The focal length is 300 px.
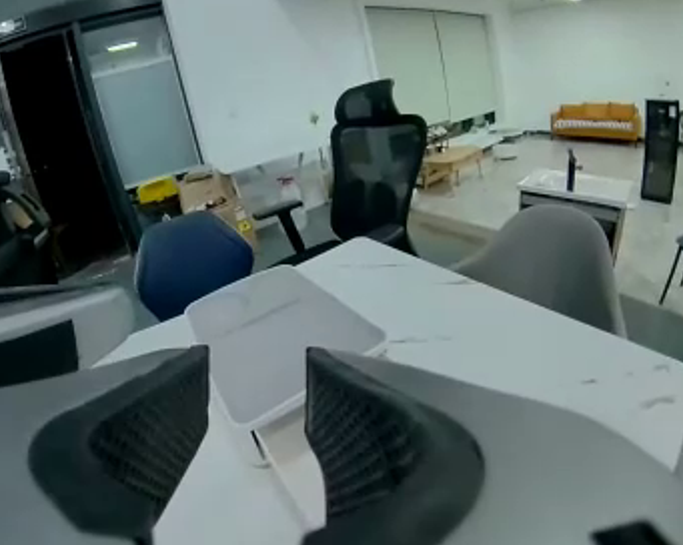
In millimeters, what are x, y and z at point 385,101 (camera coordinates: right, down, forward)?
(189, -619, 1022)

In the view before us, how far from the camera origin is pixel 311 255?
135.4cm

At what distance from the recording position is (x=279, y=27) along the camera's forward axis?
237.2 centimetres

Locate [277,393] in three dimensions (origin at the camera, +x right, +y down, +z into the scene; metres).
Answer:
(-0.061, 0.127, 0.309)

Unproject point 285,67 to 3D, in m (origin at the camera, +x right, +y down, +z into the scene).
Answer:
(-0.488, -2.070, 2.577)

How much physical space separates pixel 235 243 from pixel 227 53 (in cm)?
236.2

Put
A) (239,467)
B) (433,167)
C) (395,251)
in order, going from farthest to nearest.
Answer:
(433,167) > (395,251) > (239,467)

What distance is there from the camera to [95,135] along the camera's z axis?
1973mm

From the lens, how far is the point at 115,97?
1.979 metres

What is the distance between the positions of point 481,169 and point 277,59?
3.224m

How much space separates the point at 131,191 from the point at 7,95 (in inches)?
62.29

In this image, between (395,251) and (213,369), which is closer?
(213,369)

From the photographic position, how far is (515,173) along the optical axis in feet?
12.599

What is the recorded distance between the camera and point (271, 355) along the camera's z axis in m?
0.354

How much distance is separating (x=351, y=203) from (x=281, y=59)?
2.266m

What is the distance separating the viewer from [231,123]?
8.255ft

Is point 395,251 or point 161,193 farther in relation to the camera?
point 161,193

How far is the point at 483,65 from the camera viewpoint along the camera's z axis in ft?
14.724

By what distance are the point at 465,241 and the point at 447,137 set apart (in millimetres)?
2629

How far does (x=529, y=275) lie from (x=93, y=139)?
10.554ft

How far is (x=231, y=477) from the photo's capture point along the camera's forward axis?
30.1cm

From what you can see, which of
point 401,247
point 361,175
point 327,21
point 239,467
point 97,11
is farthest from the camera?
point 327,21
